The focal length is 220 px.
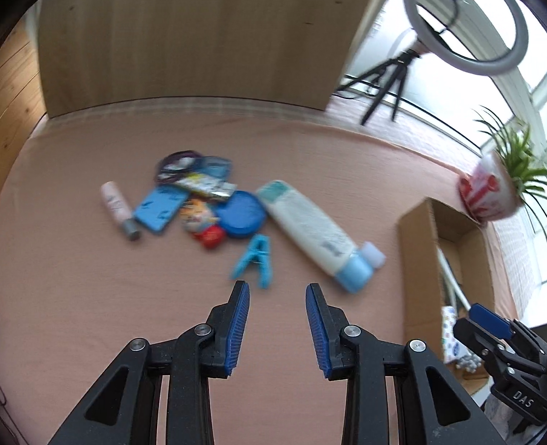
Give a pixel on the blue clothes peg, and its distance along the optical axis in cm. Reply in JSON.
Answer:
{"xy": [256, 258], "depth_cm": 22.0}

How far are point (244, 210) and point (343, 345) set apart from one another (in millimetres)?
187

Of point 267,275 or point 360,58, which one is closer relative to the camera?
point 267,275

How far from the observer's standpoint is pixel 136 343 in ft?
0.202

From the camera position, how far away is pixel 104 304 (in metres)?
0.167

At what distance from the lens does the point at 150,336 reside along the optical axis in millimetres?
169

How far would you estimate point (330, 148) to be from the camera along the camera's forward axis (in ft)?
1.069

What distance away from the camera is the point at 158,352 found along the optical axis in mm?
64

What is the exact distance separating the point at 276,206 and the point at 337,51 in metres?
0.286

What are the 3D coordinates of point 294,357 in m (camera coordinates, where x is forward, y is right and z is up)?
(0.185, 0.020, -0.129)

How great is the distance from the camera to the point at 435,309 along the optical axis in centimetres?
19.3

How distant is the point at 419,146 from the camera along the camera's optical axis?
17.58 inches

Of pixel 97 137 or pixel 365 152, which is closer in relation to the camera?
pixel 97 137

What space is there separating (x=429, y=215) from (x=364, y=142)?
188mm

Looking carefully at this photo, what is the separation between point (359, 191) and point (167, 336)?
0.298 metres

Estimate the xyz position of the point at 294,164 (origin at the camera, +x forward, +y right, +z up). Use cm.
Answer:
(29.3, 2.8, 7.8)

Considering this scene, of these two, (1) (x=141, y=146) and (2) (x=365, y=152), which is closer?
(1) (x=141, y=146)

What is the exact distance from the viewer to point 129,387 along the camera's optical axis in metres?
0.042
